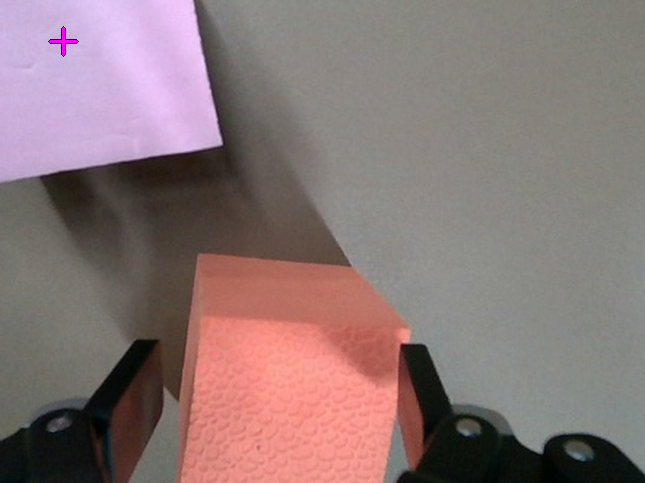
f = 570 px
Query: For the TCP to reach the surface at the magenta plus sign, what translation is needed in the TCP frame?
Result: Left by 1.9 inches, then up by 3.7 inches, then back by 0.9 inches.
